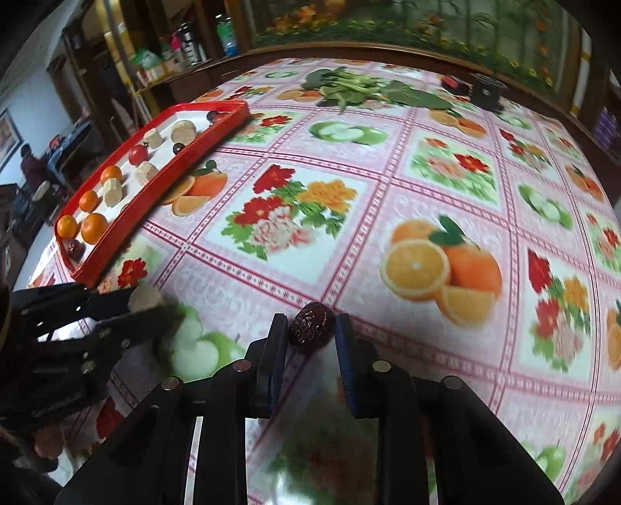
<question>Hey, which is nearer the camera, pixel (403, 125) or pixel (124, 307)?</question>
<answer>pixel (124, 307)</answer>
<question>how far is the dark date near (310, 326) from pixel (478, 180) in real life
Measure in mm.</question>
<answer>approximately 202 mm</answer>
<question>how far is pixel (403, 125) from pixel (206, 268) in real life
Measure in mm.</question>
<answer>approximately 256 mm</answer>
